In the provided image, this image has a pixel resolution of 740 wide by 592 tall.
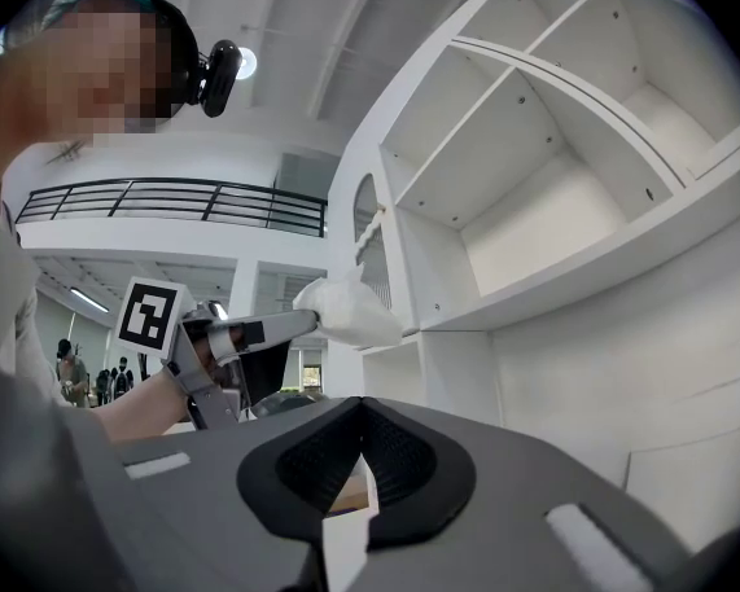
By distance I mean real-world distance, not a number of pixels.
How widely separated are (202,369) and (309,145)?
4.223 meters

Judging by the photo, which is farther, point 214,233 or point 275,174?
point 275,174

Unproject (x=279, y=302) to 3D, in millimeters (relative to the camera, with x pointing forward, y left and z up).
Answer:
(3173, 1559, -114)

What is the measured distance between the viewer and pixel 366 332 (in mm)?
202

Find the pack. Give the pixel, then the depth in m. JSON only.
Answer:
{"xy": [344, 310], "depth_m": 0.196}

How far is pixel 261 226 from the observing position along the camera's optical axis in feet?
7.719

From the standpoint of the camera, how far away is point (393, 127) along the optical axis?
1.725ft

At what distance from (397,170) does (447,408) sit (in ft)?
2.156

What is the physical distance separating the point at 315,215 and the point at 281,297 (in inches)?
54.54

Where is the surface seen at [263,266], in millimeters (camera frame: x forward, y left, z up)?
(1994, 1179, 331)

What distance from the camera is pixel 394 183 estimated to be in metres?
0.517

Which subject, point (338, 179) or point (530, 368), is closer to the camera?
point (530, 368)

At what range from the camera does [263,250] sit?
1.959m

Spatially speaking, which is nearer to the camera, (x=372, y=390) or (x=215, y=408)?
(x=215, y=408)

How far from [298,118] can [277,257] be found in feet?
10.661

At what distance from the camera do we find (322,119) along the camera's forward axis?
3116 mm

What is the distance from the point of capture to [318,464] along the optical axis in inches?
2.53

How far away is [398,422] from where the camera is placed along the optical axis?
0.077 m
